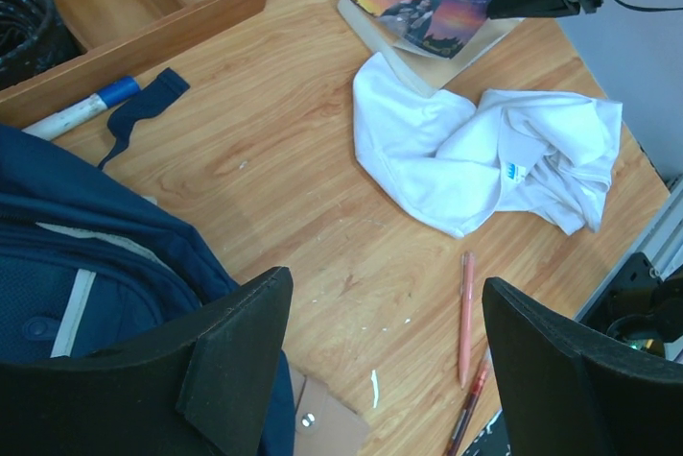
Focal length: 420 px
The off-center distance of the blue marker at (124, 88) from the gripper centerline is 22.4 cm to the left.
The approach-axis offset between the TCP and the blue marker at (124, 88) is 22.5 cm.
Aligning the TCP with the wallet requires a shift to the left.
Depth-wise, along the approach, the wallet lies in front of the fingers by 1.0 cm.
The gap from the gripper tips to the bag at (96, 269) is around 20.0 cm.
